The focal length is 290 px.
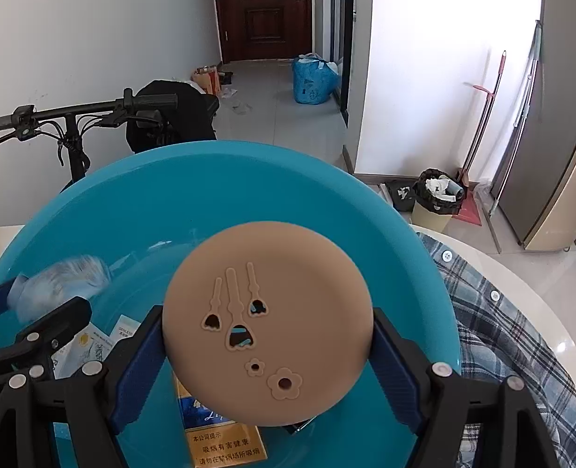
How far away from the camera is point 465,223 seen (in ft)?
4.369

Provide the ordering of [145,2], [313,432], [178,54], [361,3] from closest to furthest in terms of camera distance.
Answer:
[313,432]
[361,3]
[145,2]
[178,54]

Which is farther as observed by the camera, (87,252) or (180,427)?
(87,252)

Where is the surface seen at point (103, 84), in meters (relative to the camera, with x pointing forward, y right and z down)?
(1.064, -0.893, -0.747)

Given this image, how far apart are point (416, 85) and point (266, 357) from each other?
1.386m

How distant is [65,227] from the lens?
203 mm

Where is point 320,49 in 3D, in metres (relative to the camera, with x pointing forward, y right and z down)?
(2.639, 0.388, -1.978)

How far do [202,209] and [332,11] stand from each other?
9.202ft

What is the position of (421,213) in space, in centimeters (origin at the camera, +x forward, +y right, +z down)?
(118.4, 59.8, -9.1)

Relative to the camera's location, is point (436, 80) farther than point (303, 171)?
Yes

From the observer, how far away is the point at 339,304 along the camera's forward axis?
3.77 inches

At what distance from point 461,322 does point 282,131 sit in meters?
1.945

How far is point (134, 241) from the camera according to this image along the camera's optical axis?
25.4 cm

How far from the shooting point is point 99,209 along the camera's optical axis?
0.225m

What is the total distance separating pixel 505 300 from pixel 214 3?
3.988 meters

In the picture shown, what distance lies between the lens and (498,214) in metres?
1.376

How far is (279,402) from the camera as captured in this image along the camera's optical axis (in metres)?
0.091

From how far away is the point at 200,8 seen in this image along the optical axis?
7.401ft

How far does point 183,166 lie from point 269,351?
200 millimetres

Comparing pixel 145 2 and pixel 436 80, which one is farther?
pixel 145 2

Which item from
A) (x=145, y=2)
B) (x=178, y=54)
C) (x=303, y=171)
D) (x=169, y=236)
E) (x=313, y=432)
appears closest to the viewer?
(x=313, y=432)

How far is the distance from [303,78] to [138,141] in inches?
67.65

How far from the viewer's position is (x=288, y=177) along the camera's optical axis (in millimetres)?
226
